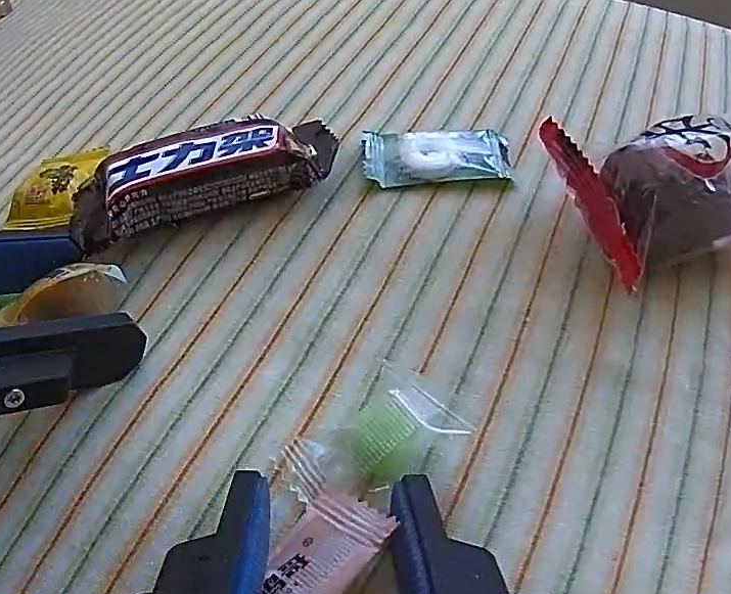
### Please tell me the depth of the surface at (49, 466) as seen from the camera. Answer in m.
Around 0.135 m

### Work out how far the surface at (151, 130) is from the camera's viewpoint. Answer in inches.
Around 8.7 in

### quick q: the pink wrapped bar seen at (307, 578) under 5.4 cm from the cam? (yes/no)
No

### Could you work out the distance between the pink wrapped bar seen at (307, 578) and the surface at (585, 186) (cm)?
Around 11.7 cm

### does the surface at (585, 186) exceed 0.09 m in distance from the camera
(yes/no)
Yes

